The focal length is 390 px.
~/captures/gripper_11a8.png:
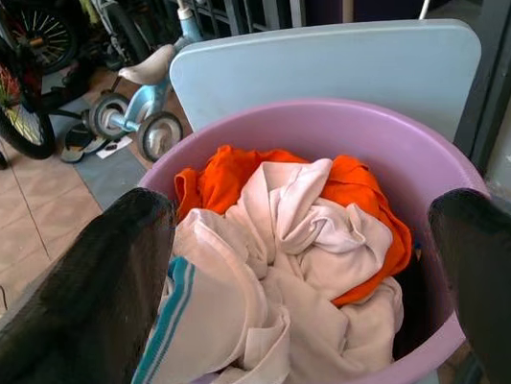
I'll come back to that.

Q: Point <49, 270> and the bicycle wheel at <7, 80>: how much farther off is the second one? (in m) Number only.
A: 1.294
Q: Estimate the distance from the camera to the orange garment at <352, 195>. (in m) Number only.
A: 0.391
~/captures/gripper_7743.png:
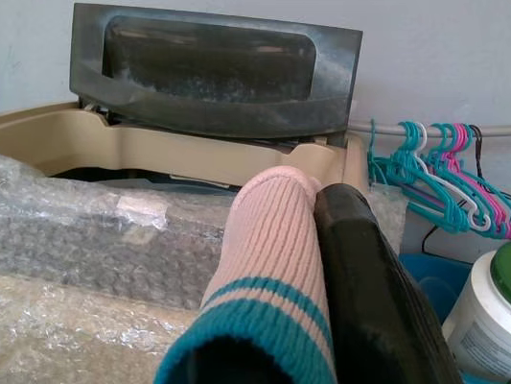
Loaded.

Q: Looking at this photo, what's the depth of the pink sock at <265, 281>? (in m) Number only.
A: 0.060
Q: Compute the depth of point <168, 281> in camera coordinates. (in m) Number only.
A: 0.257
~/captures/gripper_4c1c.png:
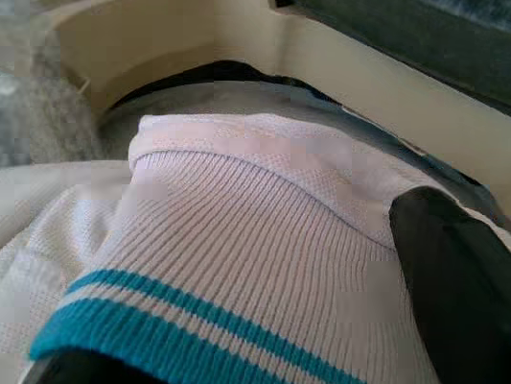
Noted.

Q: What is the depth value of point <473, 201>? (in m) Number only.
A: 0.350
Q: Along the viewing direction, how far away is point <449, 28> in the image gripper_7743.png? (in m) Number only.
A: 0.612
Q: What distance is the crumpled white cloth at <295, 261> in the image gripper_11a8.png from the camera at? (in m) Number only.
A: 0.372
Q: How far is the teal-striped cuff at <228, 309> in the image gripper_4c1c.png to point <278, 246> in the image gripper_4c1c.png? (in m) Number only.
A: 0.019
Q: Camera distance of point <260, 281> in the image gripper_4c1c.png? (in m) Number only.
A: 0.066
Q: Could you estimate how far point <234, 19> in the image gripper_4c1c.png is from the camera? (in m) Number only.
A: 0.392
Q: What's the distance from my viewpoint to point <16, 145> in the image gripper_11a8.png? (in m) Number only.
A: 1.291
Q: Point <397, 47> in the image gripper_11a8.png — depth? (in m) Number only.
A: 0.423
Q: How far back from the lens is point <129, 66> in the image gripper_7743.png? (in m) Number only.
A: 0.614
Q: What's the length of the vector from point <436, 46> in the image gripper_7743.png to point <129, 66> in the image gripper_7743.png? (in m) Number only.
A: 0.499
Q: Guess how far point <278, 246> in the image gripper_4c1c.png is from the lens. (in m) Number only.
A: 0.075
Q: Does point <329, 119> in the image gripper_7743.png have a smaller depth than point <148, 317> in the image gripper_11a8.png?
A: no
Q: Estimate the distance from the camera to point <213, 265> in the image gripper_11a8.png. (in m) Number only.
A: 0.320
